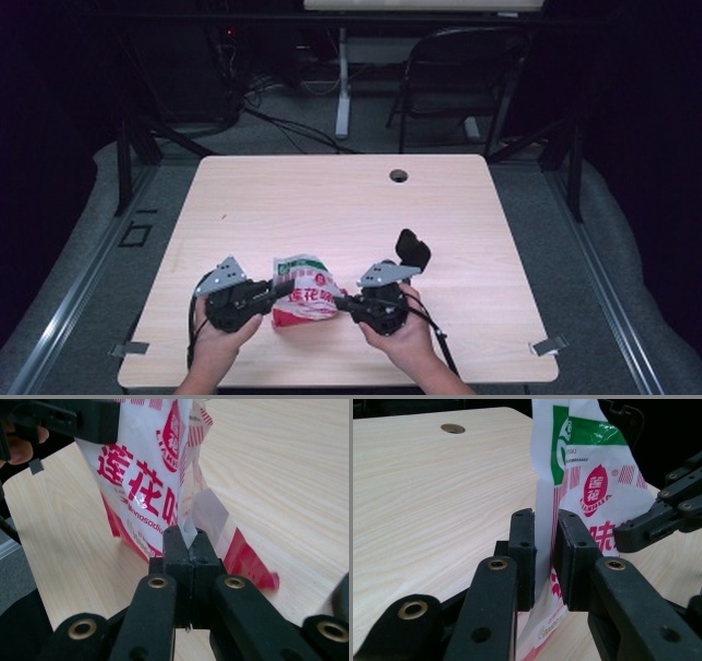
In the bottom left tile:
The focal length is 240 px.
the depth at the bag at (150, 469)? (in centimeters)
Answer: Roughly 12.9 cm.
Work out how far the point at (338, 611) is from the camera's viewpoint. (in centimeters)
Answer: I'd estimate 11.2 cm.
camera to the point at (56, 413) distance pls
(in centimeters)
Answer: Maybe 11.9 cm.
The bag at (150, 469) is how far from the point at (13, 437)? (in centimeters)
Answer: Roughly 12.3 cm.
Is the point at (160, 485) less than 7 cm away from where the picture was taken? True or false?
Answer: False.
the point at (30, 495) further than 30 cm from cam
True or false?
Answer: True.
